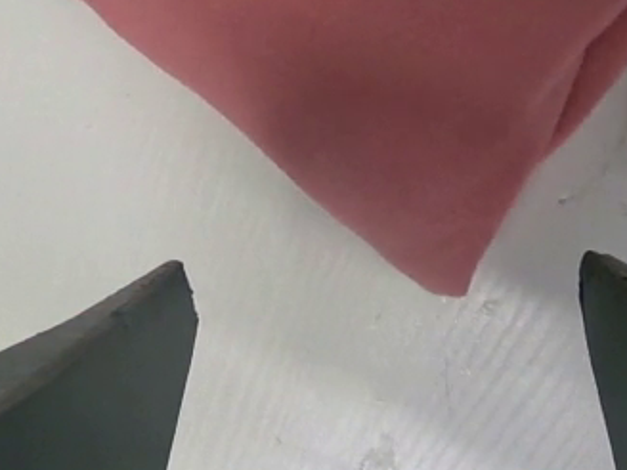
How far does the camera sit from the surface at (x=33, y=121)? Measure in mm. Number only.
225

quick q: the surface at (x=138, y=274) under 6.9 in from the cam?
no

